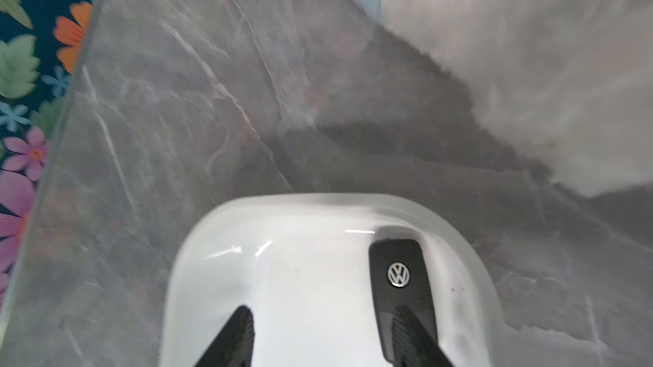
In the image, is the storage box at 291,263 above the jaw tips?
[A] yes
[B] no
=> A
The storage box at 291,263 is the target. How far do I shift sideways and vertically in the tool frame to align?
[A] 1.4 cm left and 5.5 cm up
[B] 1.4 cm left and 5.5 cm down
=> B
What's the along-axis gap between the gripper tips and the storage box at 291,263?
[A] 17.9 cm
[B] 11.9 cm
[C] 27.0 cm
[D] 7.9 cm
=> D
